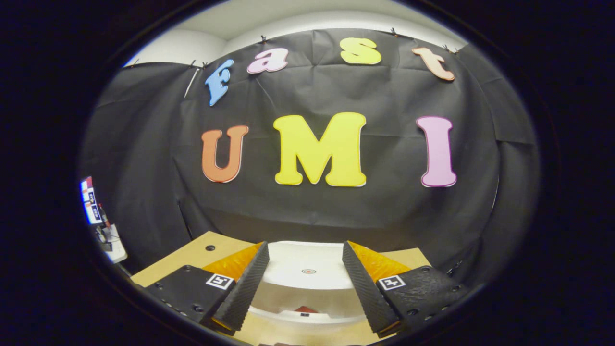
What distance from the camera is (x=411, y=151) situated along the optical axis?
0.462m

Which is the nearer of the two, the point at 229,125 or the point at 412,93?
the point at 412,93

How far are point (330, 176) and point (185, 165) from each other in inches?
34.04

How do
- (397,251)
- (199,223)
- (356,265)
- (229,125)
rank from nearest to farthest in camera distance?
(356,265)
(397,251)
(229,125)
(199,223)

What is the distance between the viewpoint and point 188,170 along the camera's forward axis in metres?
0.713

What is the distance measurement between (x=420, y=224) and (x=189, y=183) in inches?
48.94

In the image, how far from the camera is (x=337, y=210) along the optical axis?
582mm

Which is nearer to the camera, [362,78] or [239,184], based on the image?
[362,78]

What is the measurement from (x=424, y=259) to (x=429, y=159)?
50.0 centimetres

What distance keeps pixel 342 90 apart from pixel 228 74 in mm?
681

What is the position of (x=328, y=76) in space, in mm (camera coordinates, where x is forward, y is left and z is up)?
(510, -77, 485)

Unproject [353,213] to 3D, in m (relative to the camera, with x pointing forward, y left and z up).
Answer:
(0.565, -0.170, -0.156)

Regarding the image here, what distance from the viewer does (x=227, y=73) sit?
601 millimetres

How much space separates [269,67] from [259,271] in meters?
0.857

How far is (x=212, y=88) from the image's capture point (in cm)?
63.6

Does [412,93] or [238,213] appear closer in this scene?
[412,93]

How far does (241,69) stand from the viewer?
1.910 ft

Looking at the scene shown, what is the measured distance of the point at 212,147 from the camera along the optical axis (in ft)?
2.187

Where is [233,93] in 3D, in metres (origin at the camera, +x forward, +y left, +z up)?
(0.612, 0.399, 0.498)

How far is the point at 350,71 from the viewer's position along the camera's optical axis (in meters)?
0.481

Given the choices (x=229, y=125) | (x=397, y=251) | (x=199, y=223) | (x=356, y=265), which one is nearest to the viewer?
(x=356, y=265)

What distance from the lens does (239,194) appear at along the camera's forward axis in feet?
2.164

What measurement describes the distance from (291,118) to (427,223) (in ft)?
2.486
